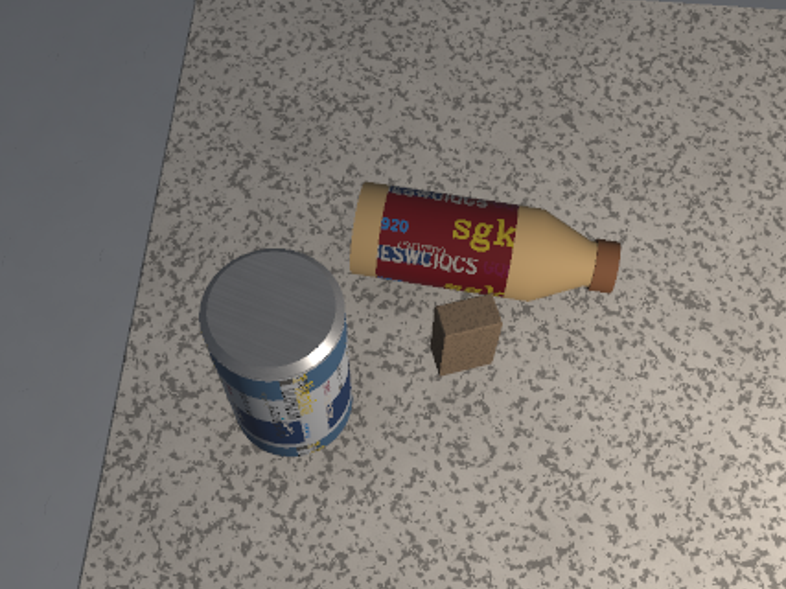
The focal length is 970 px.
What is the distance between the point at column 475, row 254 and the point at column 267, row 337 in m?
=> 0.152 m
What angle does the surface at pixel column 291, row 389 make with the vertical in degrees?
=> 0°
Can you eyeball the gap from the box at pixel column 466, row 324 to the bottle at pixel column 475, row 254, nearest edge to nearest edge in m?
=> 0.016 m
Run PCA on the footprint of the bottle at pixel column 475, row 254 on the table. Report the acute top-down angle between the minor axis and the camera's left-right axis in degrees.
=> 81°
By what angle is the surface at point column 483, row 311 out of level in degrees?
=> 0°
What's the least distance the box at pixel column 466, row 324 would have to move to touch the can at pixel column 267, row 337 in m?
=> 0.051 m
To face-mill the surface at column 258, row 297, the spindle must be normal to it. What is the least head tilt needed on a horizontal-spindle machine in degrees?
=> 90°
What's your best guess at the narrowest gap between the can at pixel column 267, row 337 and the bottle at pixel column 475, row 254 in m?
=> 0.046 m
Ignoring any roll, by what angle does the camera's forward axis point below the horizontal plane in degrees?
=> 63°
